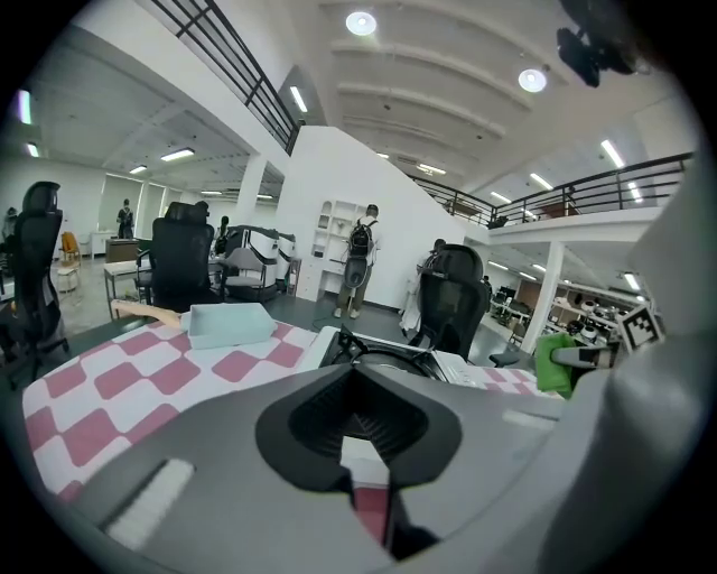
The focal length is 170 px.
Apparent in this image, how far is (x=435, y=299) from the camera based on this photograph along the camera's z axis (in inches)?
35.93

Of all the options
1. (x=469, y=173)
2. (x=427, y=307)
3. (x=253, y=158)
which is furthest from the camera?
(x=469, y=173)

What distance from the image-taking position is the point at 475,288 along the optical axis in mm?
611

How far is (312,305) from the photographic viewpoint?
105.70 inches

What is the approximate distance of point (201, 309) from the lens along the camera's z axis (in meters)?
0.351

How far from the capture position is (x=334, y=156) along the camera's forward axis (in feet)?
9.544

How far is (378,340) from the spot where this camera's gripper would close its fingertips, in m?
0.243

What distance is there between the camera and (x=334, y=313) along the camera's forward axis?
2.518 m

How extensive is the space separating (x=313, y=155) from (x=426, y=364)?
157.46 inches

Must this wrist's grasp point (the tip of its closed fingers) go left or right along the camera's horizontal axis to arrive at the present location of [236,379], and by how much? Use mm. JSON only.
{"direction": "left", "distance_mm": 207}

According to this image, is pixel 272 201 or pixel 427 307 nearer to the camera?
pixel 427 307

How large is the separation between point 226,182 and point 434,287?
6077 mm

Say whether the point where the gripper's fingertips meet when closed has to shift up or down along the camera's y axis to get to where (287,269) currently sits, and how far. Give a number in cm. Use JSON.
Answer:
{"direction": "up", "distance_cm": 30.5}

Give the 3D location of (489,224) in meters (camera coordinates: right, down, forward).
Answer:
(4.338, -1.888, 4.374)

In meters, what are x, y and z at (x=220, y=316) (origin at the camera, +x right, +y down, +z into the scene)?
(-0.361, 0.090, 0.384)

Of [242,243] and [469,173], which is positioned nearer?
[242,243]

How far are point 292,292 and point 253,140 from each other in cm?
261.8

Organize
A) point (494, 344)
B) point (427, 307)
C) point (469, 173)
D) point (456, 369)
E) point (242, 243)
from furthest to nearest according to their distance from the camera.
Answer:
point (469, 173), point (494, 344), point (242, 243), point (427, 307), point (456, 369)

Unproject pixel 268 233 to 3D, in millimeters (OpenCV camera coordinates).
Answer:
(-1183, -698, 2158)

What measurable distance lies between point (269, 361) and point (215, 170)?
5461 millimetres

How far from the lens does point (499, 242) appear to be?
12.756 ft

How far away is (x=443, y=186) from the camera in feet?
13.738

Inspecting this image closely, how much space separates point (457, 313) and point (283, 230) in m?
3.330

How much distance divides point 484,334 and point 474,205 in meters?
3.935

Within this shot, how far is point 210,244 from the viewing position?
1.138m

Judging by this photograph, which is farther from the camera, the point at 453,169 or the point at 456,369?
the point at 453,169

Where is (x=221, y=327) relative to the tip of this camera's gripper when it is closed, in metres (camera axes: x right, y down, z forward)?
(-0.342, 0.059, 0.246)
